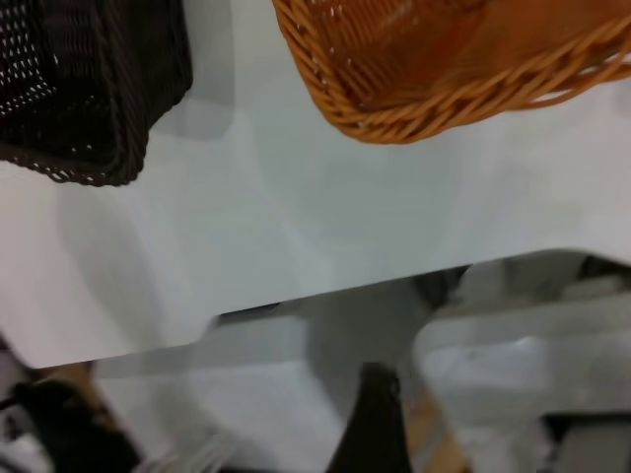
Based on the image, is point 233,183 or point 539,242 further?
point 233,183

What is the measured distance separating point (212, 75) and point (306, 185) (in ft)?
0.30

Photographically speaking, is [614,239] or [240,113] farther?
[240,113]

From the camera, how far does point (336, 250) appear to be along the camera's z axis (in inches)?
15.34

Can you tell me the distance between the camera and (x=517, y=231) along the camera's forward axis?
1.013 ft

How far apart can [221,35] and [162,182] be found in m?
0.14

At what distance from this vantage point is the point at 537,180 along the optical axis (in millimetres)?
291

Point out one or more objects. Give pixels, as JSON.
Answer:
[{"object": "black basket", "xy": [90, 89]}, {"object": "brown basket", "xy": [444, 69]}]

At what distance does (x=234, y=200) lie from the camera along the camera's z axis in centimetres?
42.9

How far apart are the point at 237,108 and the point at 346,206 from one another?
0.314 ft

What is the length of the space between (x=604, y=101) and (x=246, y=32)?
0.661ft

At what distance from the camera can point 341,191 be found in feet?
1.21

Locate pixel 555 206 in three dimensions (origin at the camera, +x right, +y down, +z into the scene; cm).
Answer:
(11.8, -1.7, 29.2)

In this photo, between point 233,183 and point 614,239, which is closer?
point 614,239

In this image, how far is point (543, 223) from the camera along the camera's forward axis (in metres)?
0.30

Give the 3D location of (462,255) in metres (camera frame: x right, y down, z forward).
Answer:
(0.085, 0.008, 0.334)

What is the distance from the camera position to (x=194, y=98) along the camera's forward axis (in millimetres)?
402

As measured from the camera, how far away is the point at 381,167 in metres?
0.34
